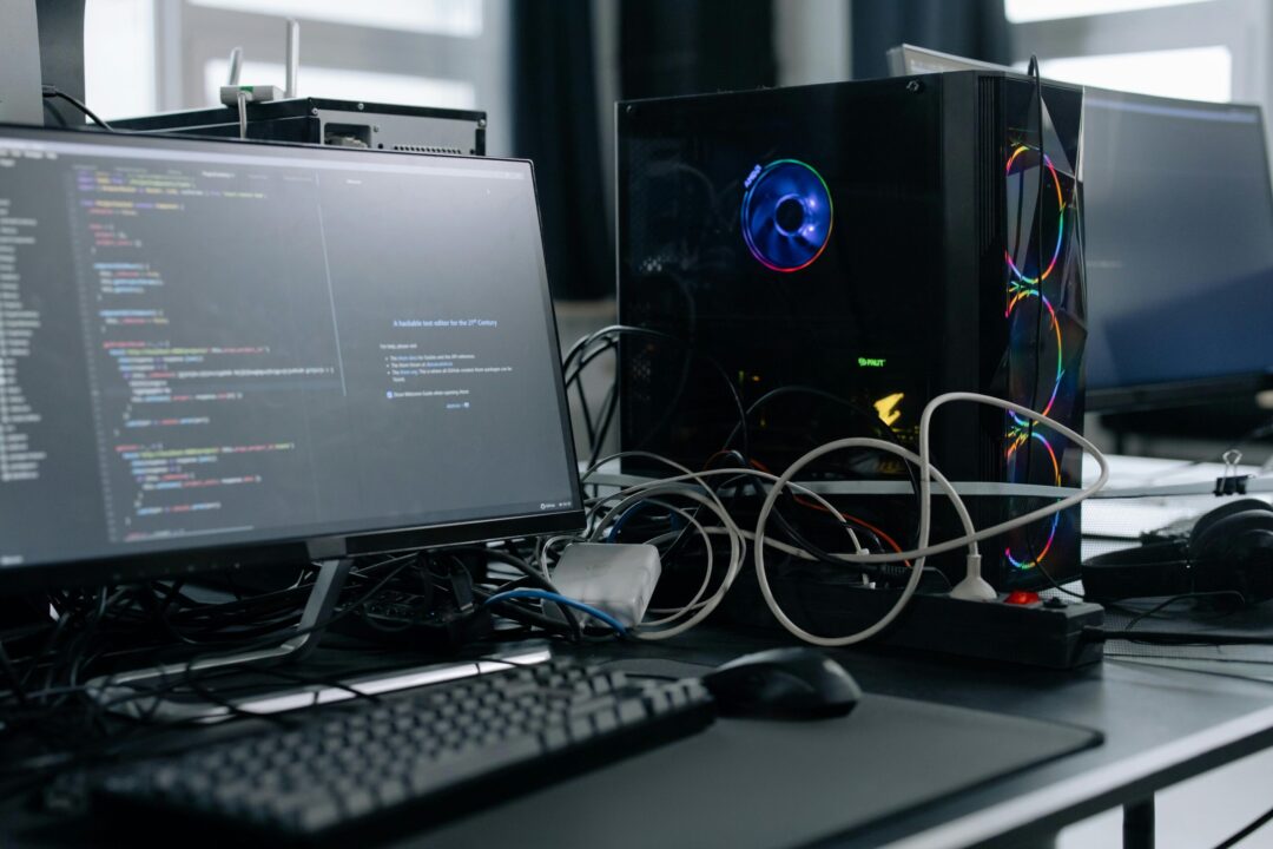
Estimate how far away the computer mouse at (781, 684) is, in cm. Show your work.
Endpoints: (702, 684), (858, 684)
True size ≈ 9.2 cm
Apparent size = 858 - 702 = 156 px
Focal length ≈ 1360 px
Distance = focal length × true size / apparent size = 1360 × 9.2 / 156 = 80.2 cm
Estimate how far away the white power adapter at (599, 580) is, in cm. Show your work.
Endpoints: (550, 579), (658, 579)
True size ≈ 8.4 cm
Apparent size = 658 - 550 = 108 px
Distance = focal length × true size / apparent size = 1360 × 8.4 / 108 = 105.8 cm
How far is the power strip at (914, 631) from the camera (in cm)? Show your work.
Endpoints: (719, 609), (1103, 643)
True size ≈ 27.3 cm
Apparent size = √((1103 - 719)² + (643 - 609)²) = 386 px
Distance = focal length × true size / apparent size = 1360 × 27.3 / 386 = 96.2 cm
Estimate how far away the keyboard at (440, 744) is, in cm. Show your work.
Endpoints: (154, 826), (699, 682)
True size ≈ 27.3 cm
Apparent size = √((699 - 154)² + (826 - 682)²) = 564 px
Distance = focal length × true size / apparent size = 1360 × 27.3 / 564 = 65.8 cm
